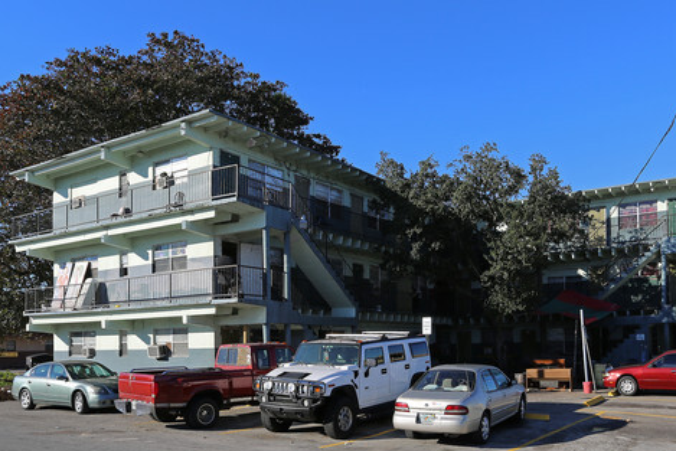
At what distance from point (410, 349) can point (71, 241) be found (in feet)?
60.3

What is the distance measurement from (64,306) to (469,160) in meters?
18.9

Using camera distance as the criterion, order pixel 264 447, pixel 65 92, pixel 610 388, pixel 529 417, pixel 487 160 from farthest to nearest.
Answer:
pixel 65 92
pixel 487 160
pixel 610 388
pixel 529 417
pixel 264 447

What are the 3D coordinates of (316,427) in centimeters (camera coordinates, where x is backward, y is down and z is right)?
(-1470, 485, -52)

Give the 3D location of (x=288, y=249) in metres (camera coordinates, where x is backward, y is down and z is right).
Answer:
(-22.66, 0.90, -1.76)

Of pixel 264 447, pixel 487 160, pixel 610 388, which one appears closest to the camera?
pixel 264 447

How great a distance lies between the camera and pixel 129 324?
26.7 metres

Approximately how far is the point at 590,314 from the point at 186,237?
1694 centimetres

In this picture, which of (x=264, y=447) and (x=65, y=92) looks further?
(x=65, y=92)

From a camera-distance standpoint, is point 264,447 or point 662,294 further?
point 662,294

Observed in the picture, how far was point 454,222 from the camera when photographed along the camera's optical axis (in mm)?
25696

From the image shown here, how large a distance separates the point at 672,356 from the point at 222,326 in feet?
52.3

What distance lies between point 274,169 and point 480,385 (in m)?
15.5

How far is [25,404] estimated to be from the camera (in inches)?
828

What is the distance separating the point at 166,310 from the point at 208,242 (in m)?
2.95

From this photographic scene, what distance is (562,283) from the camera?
33231 millimetres

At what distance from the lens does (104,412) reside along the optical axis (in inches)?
765

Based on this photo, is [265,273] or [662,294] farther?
[662,294]

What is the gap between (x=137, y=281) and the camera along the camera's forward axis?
25.6 metres

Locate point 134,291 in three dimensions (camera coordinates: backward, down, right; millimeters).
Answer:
(-25577, 2702, -8175)

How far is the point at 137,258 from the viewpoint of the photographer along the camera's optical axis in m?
26.7

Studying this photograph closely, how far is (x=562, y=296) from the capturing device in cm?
2662

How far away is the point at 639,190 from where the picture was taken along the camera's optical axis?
32169mm
